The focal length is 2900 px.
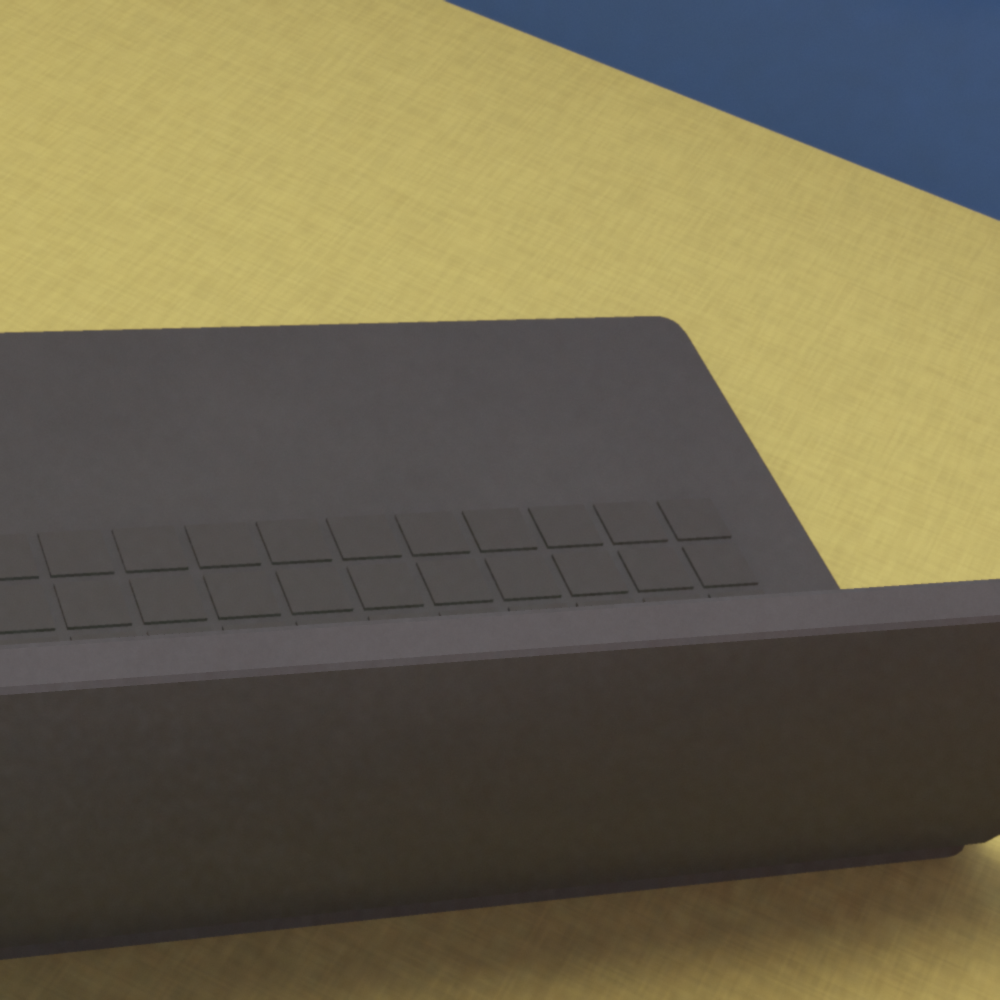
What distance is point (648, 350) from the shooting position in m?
0.84

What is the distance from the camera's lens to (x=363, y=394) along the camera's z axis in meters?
0.80

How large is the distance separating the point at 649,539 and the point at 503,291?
13.0cm

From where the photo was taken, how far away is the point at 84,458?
0.75 metres

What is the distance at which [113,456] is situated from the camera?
0.75m

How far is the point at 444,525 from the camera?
0.76 meters

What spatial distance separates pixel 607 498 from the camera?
0.79 m

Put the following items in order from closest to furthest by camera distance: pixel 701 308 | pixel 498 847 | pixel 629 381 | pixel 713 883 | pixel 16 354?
1. pixel 498 847
2. pixel 713 883
3. pixel 16 354
4. pixel 629 381
5. pixel 701 308

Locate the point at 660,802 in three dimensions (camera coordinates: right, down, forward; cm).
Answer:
(3.3, 6.3, 60.3)

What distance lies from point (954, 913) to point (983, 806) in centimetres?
4.5

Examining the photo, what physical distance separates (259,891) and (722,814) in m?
0.10

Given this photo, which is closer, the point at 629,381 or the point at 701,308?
the point at 629,381

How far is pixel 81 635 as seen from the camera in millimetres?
697

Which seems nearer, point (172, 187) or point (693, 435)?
point (693, 435)

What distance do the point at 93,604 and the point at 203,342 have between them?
118mm

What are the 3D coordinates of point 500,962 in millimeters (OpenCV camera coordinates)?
(0, 106, 661)

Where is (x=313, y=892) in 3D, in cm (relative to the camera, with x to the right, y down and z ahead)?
(-4.0, 8.5, 62.8)

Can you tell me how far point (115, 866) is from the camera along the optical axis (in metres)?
0.57

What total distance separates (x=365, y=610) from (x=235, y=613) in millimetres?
34

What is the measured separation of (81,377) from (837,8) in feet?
1.02

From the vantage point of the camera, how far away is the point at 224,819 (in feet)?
1.80

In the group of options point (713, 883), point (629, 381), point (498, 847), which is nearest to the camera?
point (498, 847)
